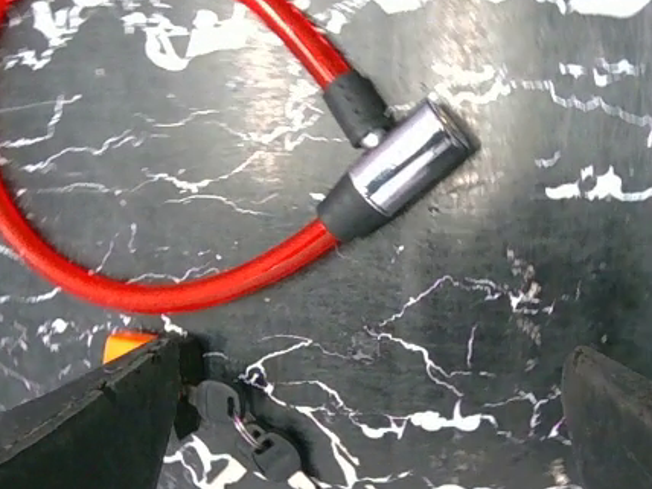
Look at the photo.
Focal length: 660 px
The distance separating the dangling key located at 274,456 from the fingertips is 6.4in.
